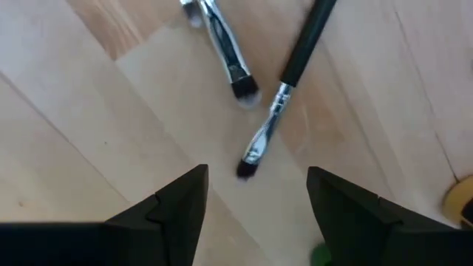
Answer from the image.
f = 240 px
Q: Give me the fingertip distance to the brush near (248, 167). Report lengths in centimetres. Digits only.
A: 1.4
